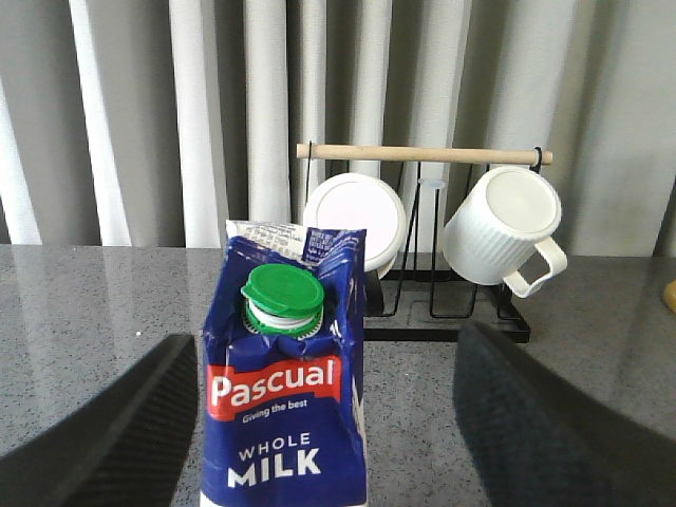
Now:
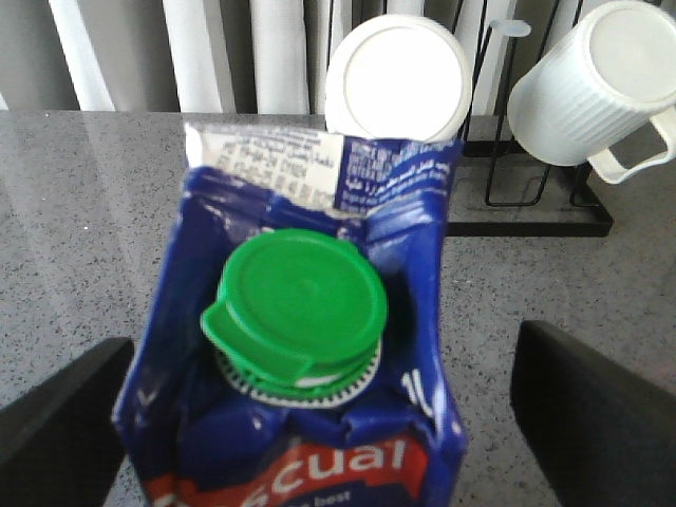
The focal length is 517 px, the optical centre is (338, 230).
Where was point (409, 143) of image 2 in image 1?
[340, 231]
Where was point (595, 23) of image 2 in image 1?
[489, 180]
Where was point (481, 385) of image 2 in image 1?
[423, 449]
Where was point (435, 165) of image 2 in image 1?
[351, 238]
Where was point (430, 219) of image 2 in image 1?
[347, 260]
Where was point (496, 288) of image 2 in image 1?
[439, 380]
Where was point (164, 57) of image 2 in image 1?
[177, 205]
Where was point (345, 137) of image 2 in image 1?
[308, 228]
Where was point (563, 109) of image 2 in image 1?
[475, 239]
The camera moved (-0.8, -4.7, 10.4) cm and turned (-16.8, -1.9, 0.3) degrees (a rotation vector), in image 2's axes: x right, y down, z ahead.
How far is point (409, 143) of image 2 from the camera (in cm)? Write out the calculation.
Same point in image 1: (340, 231)
Lens distortion: small
Corrected for the turn = (340, 231) rotated by (16.8, 1.9, -0.3) degrees = (357, 75)
Parallax in y = 75 − 143 = -68 px
Pixels from centre = 75 − 230 = -155 px
Depth = (focal length × move down − pixels from centre × move ahead) / parallax = (517 × (-4.7) − (-155) × 10.4) / (-68) = (-2429.9 − (-1612)) / (-68) = -817.9 / (-68) = 12.0 cm
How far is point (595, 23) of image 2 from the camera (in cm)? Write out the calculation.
Same point in image 1: (489, 180)
Lens distortion: small
Corrected for the turn = (489, 180) rotated by (16.8, 1.9, -0.3) degrees = (520, 15)
Parallax in x = 520 − 595 = -75 px
Pixels from centre = 520 − 338 = 182 px
Depth = (focal length × move right − pixels from centre × move ahead) / parallax = (517 × (-0.8) − 182 × 10.4) / (-75) = (-413.6 − 1892.8) / (-75) = -2306.4 / (-75) = 30.8 cm
